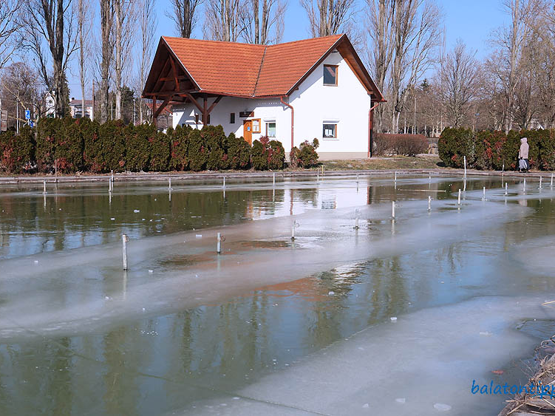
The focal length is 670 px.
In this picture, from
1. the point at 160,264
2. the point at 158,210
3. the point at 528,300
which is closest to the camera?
the point at 528,300

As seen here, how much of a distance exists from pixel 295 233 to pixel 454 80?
63.2 metres

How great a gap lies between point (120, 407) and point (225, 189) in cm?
2072

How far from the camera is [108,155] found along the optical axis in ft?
107

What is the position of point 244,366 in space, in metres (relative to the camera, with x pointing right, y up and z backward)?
(-0.30, -1.47, -6.14)

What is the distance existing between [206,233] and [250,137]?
3310 centimetres

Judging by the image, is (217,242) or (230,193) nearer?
(217,242)

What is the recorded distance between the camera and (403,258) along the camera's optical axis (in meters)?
11.4

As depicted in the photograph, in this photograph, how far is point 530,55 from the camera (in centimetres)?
5405

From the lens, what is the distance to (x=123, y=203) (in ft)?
64.7

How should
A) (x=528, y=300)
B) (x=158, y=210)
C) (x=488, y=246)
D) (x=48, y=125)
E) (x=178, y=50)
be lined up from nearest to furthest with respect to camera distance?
(x=528, y=300) < (x=488, y=246) < (x=158, y=210) < (x=48, y=125) < (x=178, y=50)

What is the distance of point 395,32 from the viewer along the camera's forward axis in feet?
187

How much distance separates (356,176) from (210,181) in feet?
31.0

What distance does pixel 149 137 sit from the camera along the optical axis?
3410cm

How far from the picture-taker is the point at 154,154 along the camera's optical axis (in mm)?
34237

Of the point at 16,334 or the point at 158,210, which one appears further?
the point at 158,210

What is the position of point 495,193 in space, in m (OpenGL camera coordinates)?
(8.09, 0.55, -25.15)

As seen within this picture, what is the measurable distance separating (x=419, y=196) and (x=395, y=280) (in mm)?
14132

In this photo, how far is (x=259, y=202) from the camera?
20.7 metres

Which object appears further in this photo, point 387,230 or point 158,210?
point 158,210

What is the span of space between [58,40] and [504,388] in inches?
1880

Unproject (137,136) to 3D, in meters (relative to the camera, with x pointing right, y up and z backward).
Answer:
(-7.14, 3.65, -33.51)

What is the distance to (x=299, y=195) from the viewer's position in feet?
76.7
